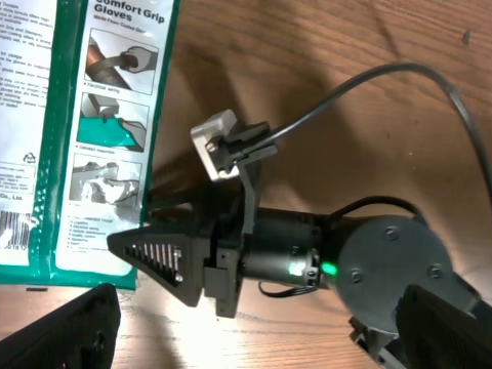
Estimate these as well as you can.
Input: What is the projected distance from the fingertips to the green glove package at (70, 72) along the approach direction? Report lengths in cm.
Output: 19.6 cm ahead.
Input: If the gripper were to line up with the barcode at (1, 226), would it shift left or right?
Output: The barcode at (1, 226)? left.
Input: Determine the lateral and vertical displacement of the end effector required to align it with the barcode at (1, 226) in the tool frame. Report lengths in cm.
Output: The alignment correction needed for the barcode at (1, 226) in gripper coordinates is 20.1 cm left and 7.2 cm down.
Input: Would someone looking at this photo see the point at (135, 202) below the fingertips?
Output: No.
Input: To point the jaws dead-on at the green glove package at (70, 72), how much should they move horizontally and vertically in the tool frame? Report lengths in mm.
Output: The in-plane displacement from the gripper axis to the green glove package at (70, 72) amounts to 143 mm left and 38 mm up.
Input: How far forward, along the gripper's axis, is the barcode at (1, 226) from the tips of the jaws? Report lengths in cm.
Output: 14.9 cm.
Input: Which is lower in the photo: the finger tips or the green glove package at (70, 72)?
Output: In the photo, the finger tips appear lower than the green glove package at (70, 72).
